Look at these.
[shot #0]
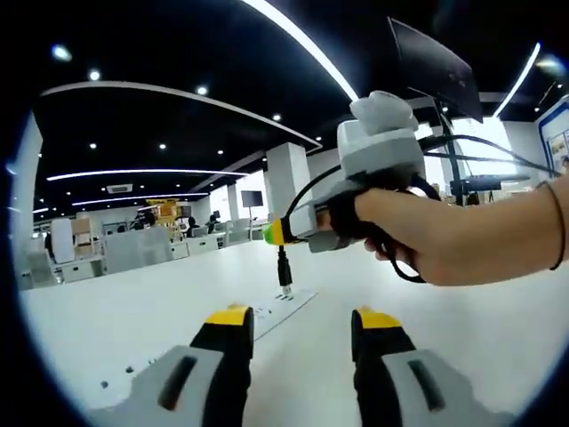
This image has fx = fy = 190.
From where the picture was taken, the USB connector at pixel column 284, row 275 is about 8.2in away.
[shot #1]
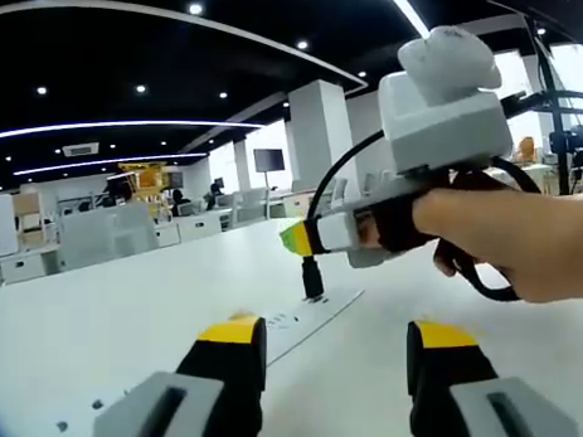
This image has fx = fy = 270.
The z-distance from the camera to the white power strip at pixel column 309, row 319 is 8.0in.
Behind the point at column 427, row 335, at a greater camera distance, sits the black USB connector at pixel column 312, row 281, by 5.8in.
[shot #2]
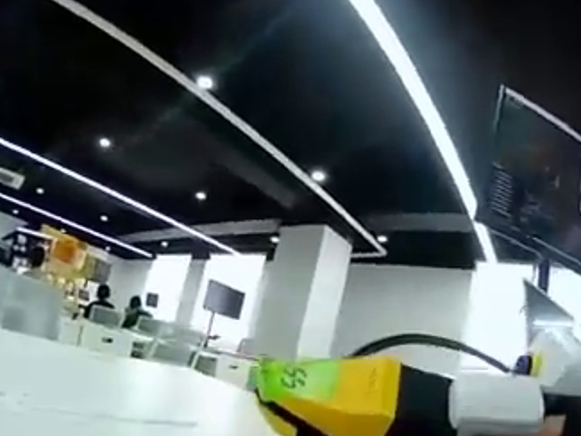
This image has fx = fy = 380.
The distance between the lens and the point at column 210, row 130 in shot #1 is 217.9in.
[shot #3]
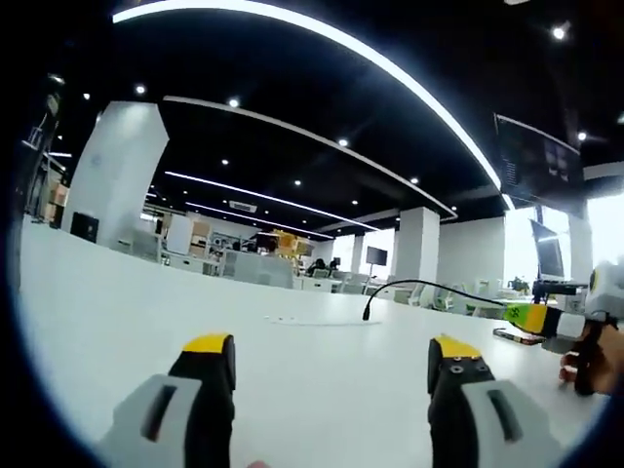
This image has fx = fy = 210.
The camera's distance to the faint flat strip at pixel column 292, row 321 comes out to 16.2in.
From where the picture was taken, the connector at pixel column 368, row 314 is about 20.1in away.
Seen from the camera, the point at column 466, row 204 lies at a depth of 153.5in.
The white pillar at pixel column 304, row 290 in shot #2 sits 172.7in from the camera.
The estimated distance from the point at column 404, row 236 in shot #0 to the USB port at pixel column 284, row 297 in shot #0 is 7.0in.
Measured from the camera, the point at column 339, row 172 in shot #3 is 151.9in away.
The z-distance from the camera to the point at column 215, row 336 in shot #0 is 3.0in.
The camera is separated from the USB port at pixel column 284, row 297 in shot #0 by 9.0in.
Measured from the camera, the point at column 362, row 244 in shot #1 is 5.9in away.
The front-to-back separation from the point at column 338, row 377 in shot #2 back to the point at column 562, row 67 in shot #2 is 70.6in.
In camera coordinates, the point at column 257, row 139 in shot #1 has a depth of 235.1in.
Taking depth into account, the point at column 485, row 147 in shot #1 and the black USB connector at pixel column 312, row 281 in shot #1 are 6.8in apart.
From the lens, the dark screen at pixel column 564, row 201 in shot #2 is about 28.9in away.
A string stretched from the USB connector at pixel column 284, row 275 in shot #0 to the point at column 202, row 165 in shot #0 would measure 219.9in.
